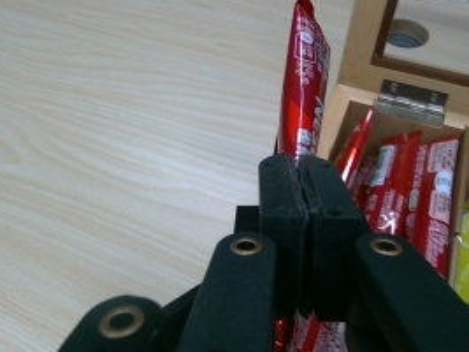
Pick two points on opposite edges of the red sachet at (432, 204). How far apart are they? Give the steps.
True size ≈ 1.3 cm
Opposite edges: (420, 203), (449, 206)
Size in the image = √((449 - 420)² + (206 - 203)²) = 29 px
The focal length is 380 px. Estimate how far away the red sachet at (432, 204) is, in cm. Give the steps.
Depth = focal length · true size / size in the image = 380 · 1.3 / 29 = 17.0 cm
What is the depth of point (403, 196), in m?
0.20
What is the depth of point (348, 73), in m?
0.23
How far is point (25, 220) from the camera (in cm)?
27.3
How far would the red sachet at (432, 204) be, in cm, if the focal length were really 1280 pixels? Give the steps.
Depth = focal length · true size / size in the image = 1280 · 1.3 / 29 = 57.4 cm
